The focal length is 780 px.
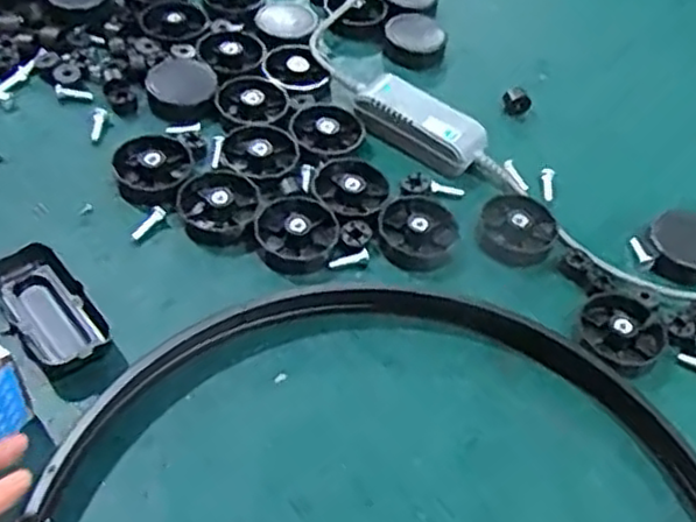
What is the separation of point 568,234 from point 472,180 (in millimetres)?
99

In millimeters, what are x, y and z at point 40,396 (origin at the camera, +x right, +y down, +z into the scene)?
(-233, 103, 587)

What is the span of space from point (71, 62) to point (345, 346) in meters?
0.393

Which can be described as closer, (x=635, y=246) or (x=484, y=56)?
(x=635, y=246)

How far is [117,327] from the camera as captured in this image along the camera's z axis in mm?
577

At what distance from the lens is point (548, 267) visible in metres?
0.649

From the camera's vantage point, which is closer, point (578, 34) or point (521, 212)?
point (521, 212)

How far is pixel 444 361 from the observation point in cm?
57.6

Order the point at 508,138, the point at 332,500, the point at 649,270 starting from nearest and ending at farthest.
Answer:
the point at 332,500, the point at 649,270, the point at 508,138

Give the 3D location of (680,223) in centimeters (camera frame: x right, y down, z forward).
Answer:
(28.3, -3.2, 66.6)

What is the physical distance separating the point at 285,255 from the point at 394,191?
0.114m

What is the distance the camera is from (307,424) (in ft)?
1.761

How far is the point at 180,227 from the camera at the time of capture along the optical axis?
0.633 meters

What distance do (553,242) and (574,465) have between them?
203 mm

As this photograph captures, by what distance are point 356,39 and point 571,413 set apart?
0.464 m

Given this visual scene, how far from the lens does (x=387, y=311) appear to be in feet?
1.958

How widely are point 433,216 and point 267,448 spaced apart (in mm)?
250

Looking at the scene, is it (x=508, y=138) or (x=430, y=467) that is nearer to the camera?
(x=430, y=467)

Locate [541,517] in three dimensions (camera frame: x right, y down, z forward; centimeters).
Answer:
(12.6, 16.7, 50.7)

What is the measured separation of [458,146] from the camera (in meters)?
0.701

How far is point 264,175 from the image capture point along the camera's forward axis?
67.0 cm

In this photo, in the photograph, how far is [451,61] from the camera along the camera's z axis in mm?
807

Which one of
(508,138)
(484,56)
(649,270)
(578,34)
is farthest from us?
(578,34)
